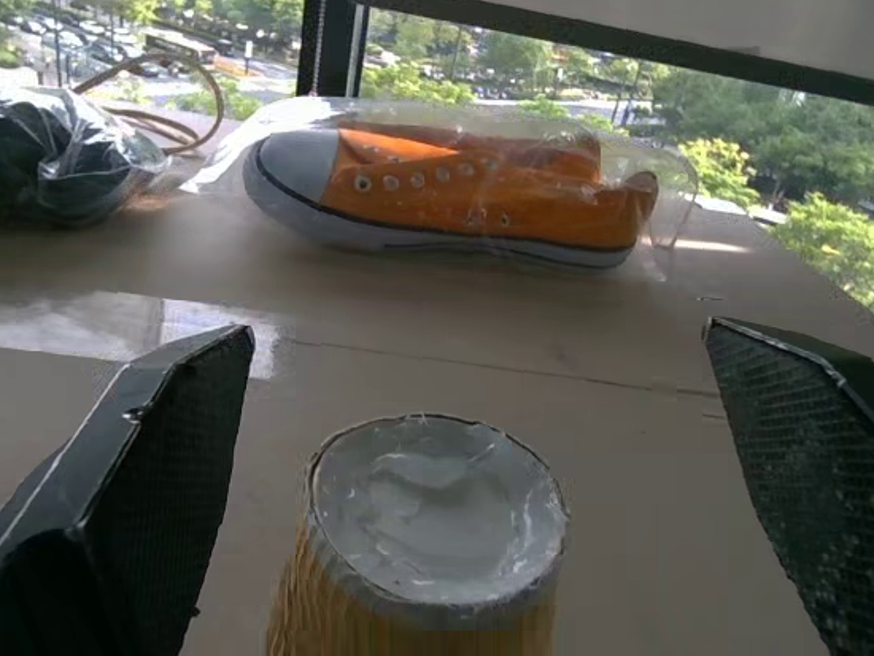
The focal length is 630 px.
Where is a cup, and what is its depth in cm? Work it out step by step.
Pixel: (433, 529)
Edge pixels: (297, 534), (566, 534)
Span in pixels = 566 − 297 = 269 px
Real span ≈ 4.9 cm
Distance = focal length × real span / span in pixels = 630 × 4.9 / 269 = 11.5 cm
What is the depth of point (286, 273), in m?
0.349
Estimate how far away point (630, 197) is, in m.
0.387
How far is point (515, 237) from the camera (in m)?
0.393
